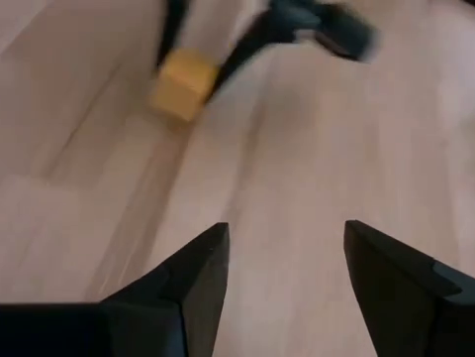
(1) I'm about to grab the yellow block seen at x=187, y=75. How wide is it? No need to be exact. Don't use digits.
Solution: Thirty-two millimetres.
